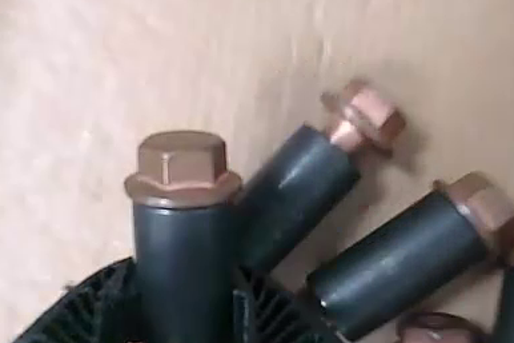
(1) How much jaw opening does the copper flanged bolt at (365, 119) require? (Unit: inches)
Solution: About 0.8 inches.
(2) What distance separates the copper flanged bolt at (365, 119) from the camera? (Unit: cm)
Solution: About 13.2 centimeters.
